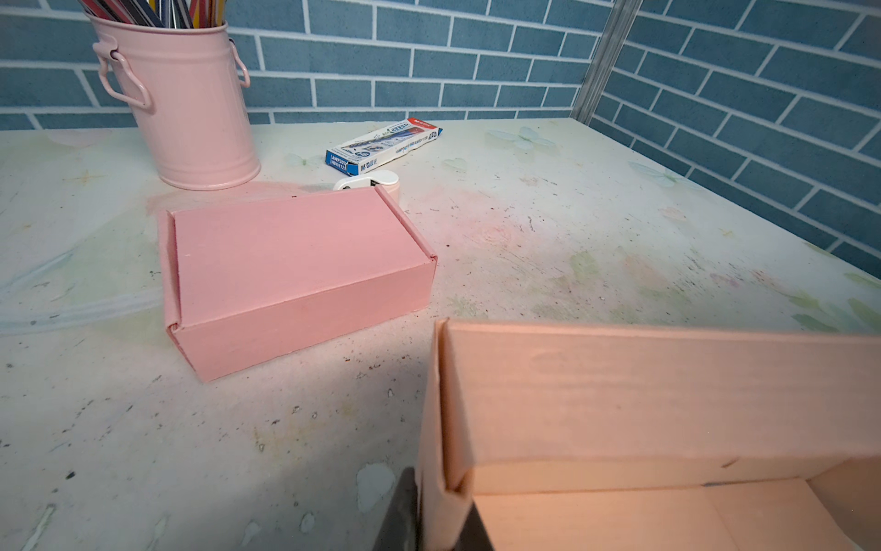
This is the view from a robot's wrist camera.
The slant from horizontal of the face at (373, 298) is 85 deg.
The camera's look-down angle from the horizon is 40 deg.
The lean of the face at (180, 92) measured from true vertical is 2 deg.
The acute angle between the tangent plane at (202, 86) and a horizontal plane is 88 deg.
